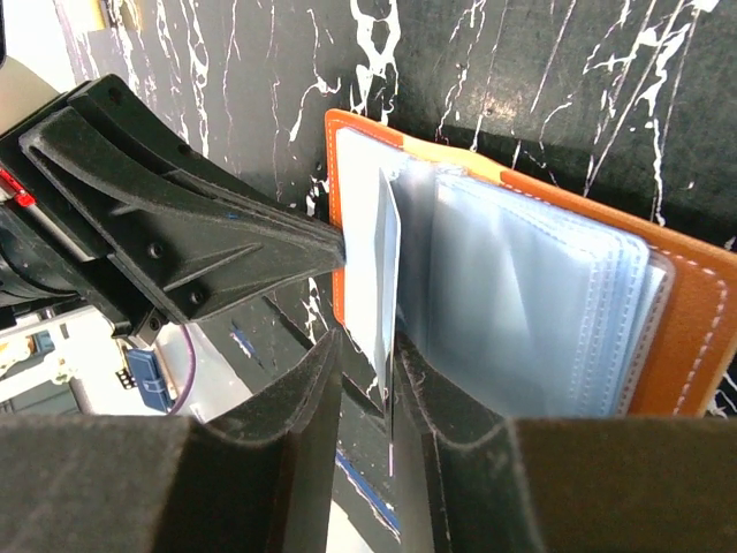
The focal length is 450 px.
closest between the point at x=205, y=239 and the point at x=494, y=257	the point at x=494, y=257
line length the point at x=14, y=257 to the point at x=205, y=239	8.4 centimeters
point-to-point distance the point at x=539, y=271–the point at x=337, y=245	10.4 centimeters
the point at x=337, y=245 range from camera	19.5 centimeters
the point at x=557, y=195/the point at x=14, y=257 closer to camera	the point at x=557, y=195
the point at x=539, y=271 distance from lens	10.7 centimeters
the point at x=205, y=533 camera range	3.6 centimeters
